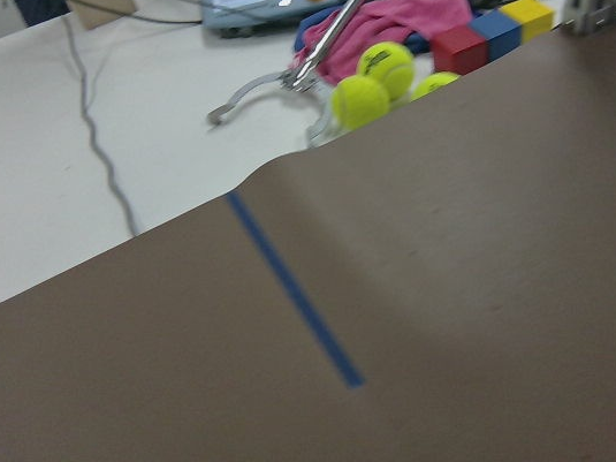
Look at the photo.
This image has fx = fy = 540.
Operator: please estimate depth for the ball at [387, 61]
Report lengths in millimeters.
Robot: 568 millimeters.
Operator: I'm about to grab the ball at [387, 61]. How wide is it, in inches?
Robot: 2.3 inches.
